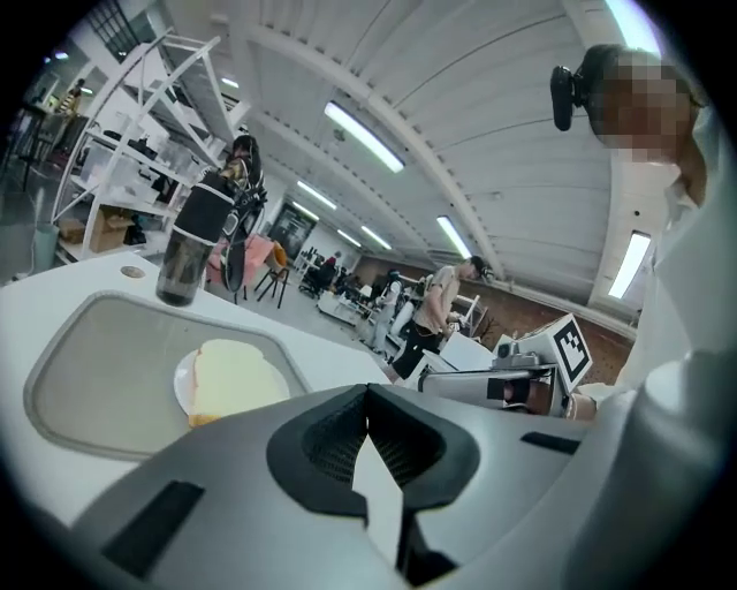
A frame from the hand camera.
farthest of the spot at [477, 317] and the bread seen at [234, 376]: the spot at [477, 317]
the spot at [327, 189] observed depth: 14.1 ft
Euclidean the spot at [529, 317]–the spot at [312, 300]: 15.9 ft
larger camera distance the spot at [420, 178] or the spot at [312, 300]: the spot at [312, 300]
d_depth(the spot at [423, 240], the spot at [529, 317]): 5.3 ft
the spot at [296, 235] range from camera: 15.2 ft
